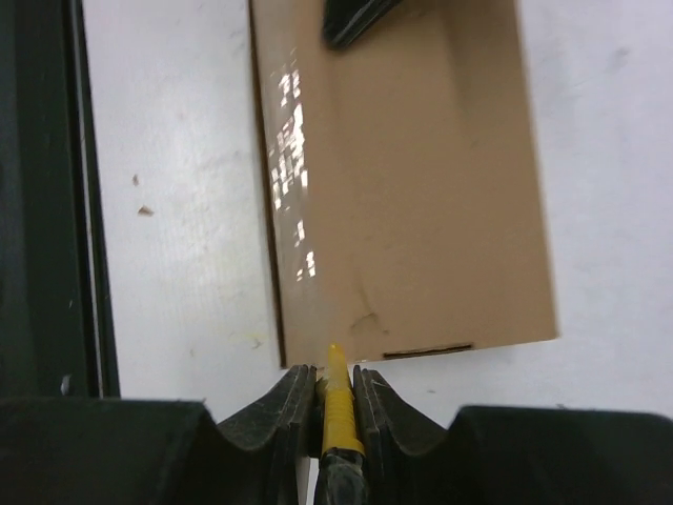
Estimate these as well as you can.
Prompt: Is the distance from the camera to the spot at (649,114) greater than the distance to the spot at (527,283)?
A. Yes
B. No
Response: A

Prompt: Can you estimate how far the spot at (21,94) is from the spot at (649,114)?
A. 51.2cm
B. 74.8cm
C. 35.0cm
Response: A

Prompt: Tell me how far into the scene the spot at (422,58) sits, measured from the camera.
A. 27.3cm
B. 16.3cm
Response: A

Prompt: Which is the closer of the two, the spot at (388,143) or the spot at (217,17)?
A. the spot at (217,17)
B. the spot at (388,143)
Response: B

